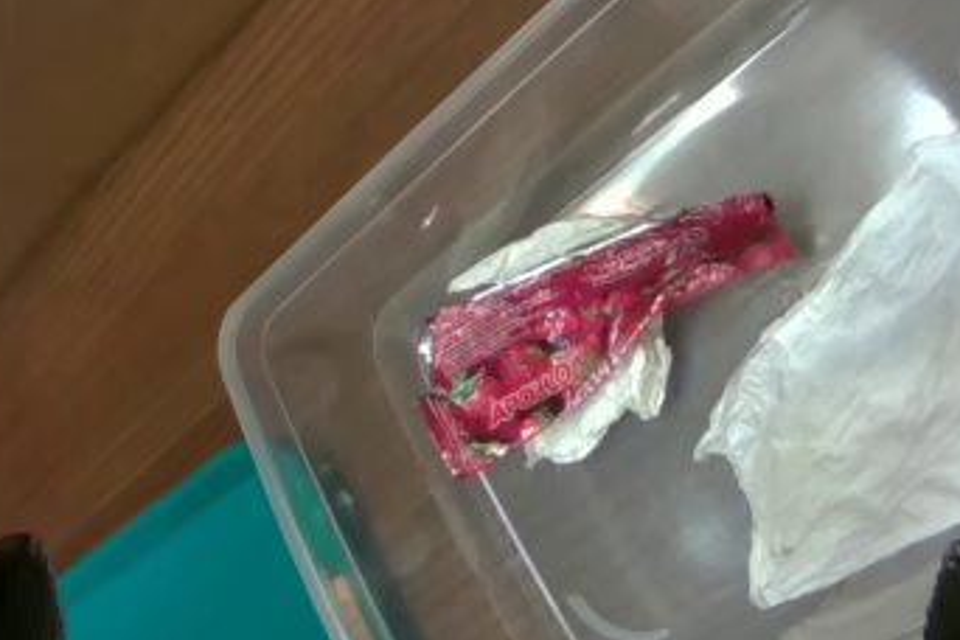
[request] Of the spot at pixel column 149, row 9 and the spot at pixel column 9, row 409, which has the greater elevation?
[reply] The spot at pixel column 149, row 9
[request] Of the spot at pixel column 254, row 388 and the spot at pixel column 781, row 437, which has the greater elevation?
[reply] The spot at pixel column 254, row 388
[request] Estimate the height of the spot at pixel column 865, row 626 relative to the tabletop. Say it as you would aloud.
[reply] Fifteen millimetres
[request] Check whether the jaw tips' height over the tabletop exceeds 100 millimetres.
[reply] Yep
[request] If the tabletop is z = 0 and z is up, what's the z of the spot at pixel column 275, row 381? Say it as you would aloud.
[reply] Ninety-four millimetres
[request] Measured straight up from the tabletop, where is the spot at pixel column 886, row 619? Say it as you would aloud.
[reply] Fifteen millimetres
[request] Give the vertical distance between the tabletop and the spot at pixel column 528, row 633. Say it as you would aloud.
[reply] Zero millimetres
